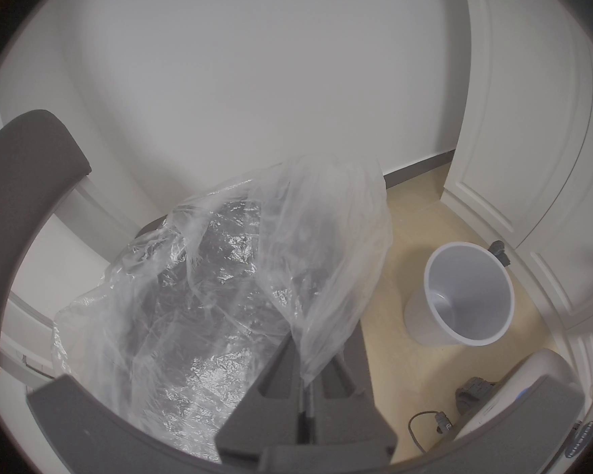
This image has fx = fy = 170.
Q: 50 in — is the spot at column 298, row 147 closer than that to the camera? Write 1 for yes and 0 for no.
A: 1
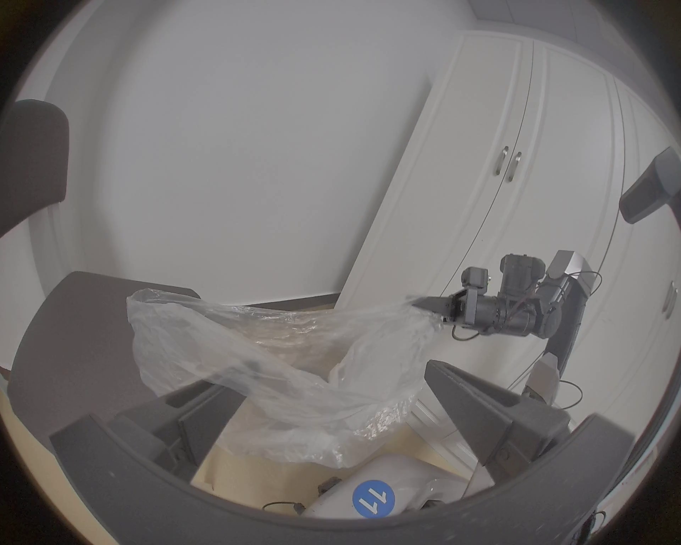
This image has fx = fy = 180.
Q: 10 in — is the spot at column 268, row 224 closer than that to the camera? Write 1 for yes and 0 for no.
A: 0
